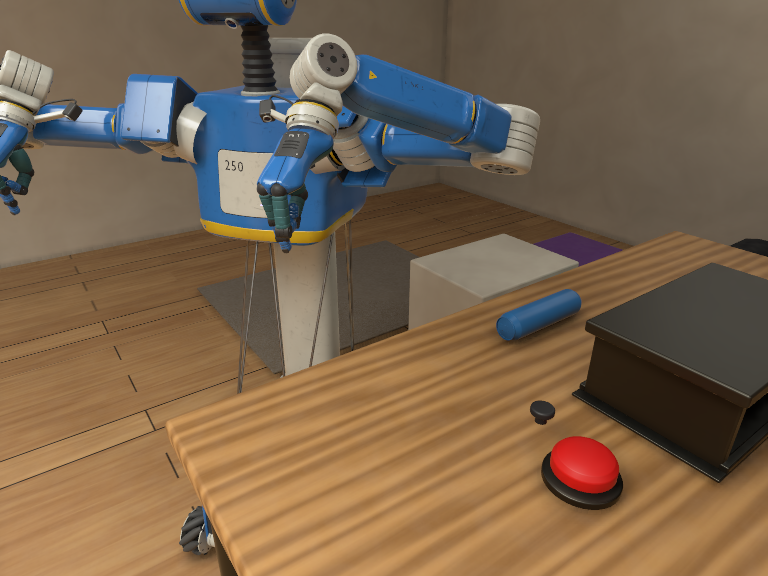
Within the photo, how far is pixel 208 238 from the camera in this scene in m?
3.705

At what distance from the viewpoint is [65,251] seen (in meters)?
3.407

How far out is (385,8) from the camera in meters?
4.098

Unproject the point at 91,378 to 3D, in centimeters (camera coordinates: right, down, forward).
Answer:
(-122.1, 37.8, 222.6)

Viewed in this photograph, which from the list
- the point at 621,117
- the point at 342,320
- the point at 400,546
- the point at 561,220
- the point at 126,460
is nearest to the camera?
the point at 400,546

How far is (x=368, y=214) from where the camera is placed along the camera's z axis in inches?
165.14

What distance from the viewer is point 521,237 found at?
374.6 cm

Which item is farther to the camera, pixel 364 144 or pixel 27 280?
pixel 27 280

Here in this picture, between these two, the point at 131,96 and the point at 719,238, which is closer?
the point at 131,96

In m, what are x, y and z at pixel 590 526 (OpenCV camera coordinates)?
(0.268, 0.309, 0.691)

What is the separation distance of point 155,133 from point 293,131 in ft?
1.882

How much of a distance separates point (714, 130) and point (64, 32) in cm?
371.6

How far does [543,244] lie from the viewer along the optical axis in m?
2.857

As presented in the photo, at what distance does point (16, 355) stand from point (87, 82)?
170.4 cm

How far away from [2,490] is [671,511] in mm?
1897

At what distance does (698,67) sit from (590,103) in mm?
703

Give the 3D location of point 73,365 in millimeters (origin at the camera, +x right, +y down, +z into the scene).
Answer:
(-1346, 336, 2310)

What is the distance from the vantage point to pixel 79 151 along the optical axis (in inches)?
128.08

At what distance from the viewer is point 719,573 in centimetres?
63.2

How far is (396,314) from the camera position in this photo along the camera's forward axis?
2.701m

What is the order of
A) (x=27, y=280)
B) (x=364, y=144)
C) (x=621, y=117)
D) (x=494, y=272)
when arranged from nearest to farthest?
(x=364, y=144), (x=494, y=272), (x=27, y=280), (x=621, y=117)

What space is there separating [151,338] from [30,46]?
72.24 inches

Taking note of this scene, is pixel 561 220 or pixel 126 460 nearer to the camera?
pixel 126 460
